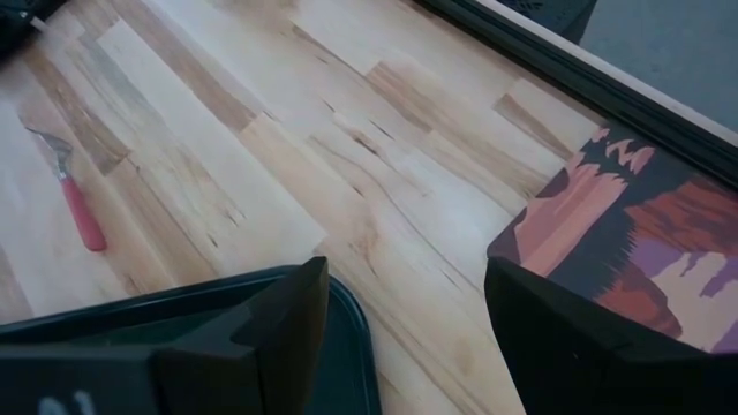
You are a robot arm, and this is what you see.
**how much to nudge the hand left or right for the fork at (70, 189)
Reply in plain English.**
For the fingers to line up with the fork at (70, 189), the hand should shift 338 mm to the left.

**camera to the fork at (70, 189) distance pls
Reply in plain English.**
The distance from the camera to the fork at (70, 189) is 403 mm.

**How far away along the pointing direction is the picture card at (624, 241) from the gripper fingertips? Reply in plain English.**
The axial distance from the jaws to the picture card at (624, 241) is 153 mm.

**To get my fingers lined up with the picture card at (624, 241), which way and how far do I move sideways? Reply in plain English.**
For the fingers to line up with the picture card at (624, 241), the hand should shift 172 mm to the right.

